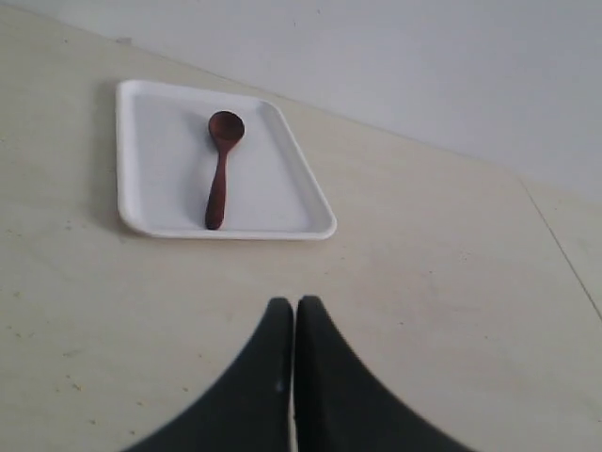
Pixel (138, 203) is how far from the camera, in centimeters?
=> That's 39.7 cm.
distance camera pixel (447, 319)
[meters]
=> 0.410 m.
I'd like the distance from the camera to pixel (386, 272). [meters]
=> Somewhere near 0.433 m.
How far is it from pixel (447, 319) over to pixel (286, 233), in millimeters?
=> 161 mm
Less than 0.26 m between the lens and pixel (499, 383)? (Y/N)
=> N.
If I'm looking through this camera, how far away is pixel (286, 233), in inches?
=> Estimated at 16.5 in.
